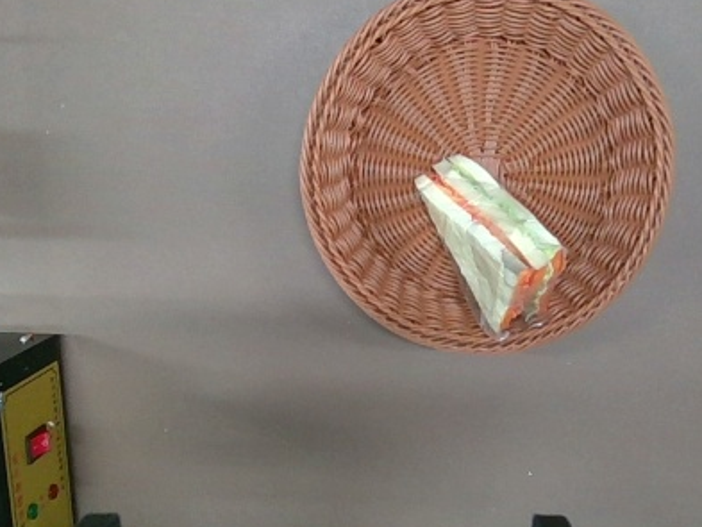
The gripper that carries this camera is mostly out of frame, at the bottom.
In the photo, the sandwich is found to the right of the gripper.
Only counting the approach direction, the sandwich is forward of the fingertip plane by 13.2 inches.
